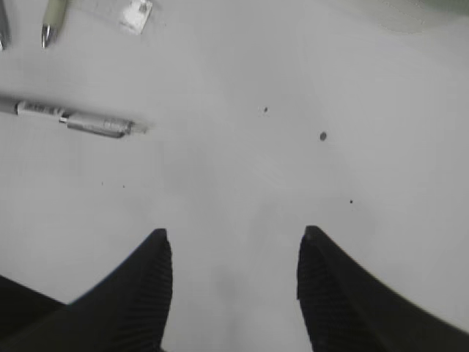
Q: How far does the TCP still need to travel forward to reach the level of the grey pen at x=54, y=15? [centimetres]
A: 18.2 centimetres
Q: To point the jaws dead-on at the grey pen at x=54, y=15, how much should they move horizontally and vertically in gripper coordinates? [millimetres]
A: left 123 millimetres, then up 62 millimetres
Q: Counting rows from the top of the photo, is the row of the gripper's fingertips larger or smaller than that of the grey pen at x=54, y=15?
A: larger
